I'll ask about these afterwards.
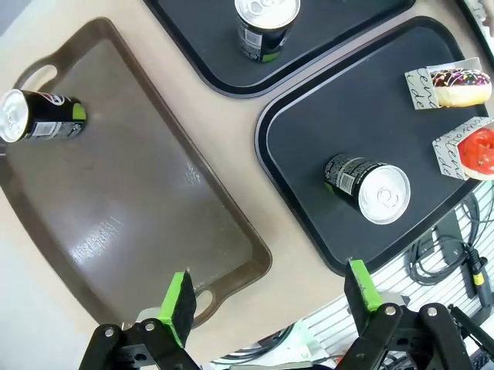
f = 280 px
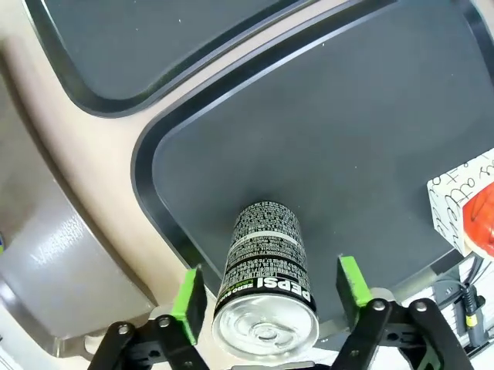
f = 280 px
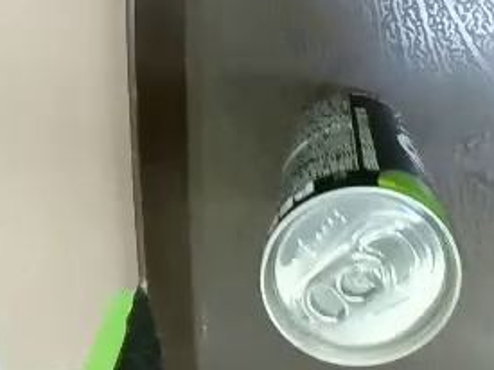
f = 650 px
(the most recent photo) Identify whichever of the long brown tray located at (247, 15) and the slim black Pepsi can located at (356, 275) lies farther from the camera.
the long brown tray
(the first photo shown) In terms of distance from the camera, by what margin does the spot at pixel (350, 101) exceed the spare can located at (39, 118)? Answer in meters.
approximately 0.101 meters
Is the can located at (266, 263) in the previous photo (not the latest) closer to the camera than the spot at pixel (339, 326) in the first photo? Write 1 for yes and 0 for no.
1
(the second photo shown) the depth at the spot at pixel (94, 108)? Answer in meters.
approximately 0.202 meters
